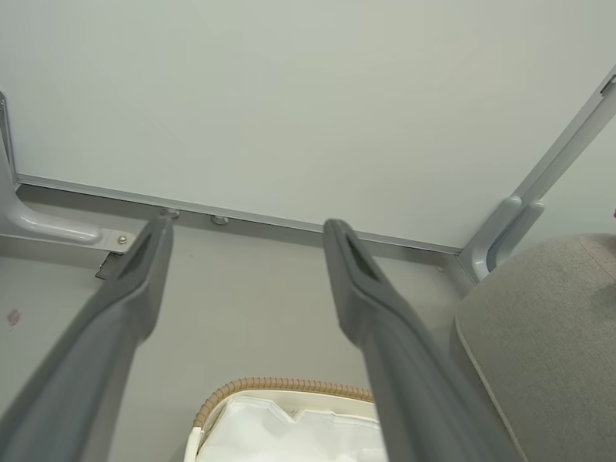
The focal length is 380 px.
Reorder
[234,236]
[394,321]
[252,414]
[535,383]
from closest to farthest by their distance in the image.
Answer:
[394,321] < [252,414] < [535,383] < [234,236]

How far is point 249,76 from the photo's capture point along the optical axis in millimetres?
604

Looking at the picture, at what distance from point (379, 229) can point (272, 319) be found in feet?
1.075

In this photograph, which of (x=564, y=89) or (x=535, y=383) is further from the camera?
(x=564, y=89)

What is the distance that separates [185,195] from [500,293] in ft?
1.854

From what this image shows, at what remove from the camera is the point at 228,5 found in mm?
534

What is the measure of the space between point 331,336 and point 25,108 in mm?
681

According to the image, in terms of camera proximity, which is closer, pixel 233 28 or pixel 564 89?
pixel 233 28

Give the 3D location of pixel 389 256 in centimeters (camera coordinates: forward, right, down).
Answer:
(96.8, 19.6, 6.3)

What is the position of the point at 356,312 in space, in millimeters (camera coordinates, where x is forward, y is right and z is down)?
(95, 12, 20)

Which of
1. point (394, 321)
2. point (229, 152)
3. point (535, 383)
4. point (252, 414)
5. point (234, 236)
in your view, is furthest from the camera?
point (234, 236)

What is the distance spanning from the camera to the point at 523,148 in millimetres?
796

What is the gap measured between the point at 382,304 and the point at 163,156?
2.146 feet

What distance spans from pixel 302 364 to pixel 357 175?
375 millimetres

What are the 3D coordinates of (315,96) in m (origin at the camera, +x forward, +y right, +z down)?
(0.647, 0.012, -0.228)

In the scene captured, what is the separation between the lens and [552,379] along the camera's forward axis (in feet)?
1.679

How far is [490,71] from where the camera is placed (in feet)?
2.236

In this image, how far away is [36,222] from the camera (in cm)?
54.2

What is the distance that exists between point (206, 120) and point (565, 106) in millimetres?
648

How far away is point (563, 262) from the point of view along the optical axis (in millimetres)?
561

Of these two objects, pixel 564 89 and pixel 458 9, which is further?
pixel 564 89

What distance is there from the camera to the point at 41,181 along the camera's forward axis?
2.112 feet

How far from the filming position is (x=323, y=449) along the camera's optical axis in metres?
0.476
